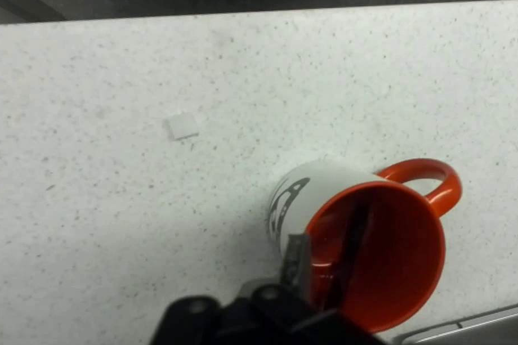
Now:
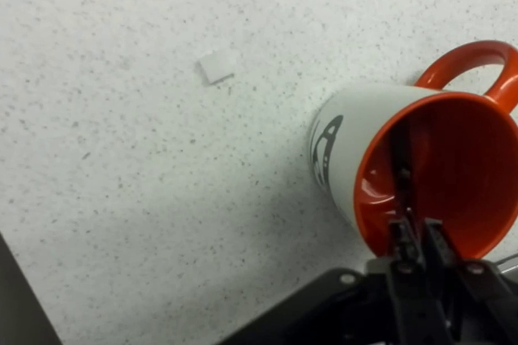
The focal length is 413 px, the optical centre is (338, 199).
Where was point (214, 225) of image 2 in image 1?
[159, 264]
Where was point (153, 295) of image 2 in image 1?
[90, 322]
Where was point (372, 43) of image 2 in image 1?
[327, 122]
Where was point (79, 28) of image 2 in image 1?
[65, 78]
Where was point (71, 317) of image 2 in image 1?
[6, 334]
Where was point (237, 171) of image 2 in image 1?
[188, 218]
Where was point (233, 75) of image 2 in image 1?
[197, 134]
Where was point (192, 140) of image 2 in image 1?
[151, 185]
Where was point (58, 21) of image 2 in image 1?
[48, 71]
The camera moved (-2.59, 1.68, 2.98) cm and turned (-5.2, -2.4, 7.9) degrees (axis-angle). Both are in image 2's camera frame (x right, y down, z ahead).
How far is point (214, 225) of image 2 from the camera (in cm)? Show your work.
In image 1: (159, 264)
Lens distortion: small
With the camera's turn undone = (159, 264) rotated by (5.2, 2.4, -7.9) degrees = (189, 247)
Parallax in x = 189 − 214 = -25 px
Pixels from centre = 189 − 338 = -149 px
Depth = (focal length × move right − pixels from centre × move ahead) ÷ parallax = (413 × (-2.59) − (-149) × 2.98) ÷ (-25) = (-1069.67 − (-444.02)) ÷ (-25) = -625.65 ÷ (-25) = 25.0 cm
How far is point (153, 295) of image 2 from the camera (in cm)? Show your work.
In image 1: (90, 322)
Lens distortion: small
With the camera's turn undone = (90, 322) rotated by (5.2, 2.4, -7.9) degrees = (134, 310)
Parallax in x = 134 − 153 = -19 px
Pixels from centre = 134 − 338 = -204 px
Depth = (focal length × move right − pixels from centre × move ahead) ÷ parallax = (413 × (-2.59) − (-204) × 2.98) ÷ (-19) = (-1069.67 − (-607.92)) ÷ (-19) = -461.75 ÷ (-19) = 24.3 cm
